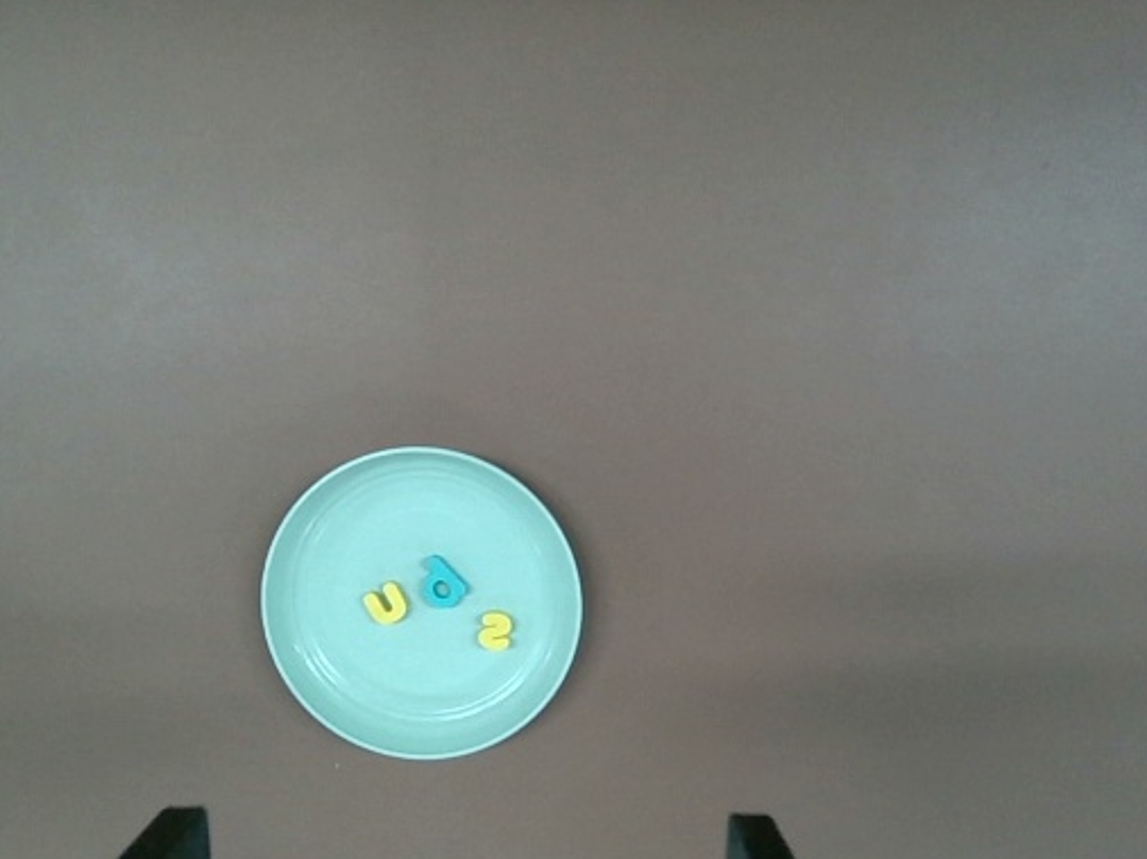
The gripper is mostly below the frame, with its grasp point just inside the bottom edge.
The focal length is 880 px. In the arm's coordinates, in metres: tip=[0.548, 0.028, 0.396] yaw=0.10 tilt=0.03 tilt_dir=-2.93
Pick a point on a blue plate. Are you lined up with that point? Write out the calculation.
Blue plate: pixel (420, 685)
Spot straight below the gripper: (530, 535)
Gap right in the image ≈ -0.073 m
Gap up in the image ≈ -0.099 m
Image right, in the arm's axes = (cos(yaw), sin(yaw)) = (cos(0.10), sin(0.10)) = (0.995, 0.100)
Image up, in the arm's axes = (-sin(yaw), cos(yaw)) = (-0.100, 0.995)
Move = gap right × image right + gap up × image up = -0.073 × (0.995, 0.100) + (-0.099) × (-0.100, 0.995) = (-0.063, -0.106) m
New position = tip + move = (0.548, 0.028) + (-0.063, -0.106) = (0.485, -0.078) m
Distance to move = √((-0.063)² + (-0.106)²) = 0.123 m
Lined up (within 0.02 m)? 0.123 ≥ 0.02, so no
